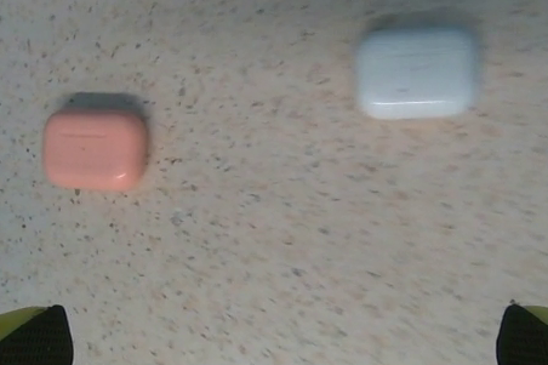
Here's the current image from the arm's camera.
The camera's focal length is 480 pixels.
Q: How far are the fingers' ends from the rounded salmon-pink plastic charging case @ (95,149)?
A. 19.3 centimetres B. 31.2 centimetres
A: A.
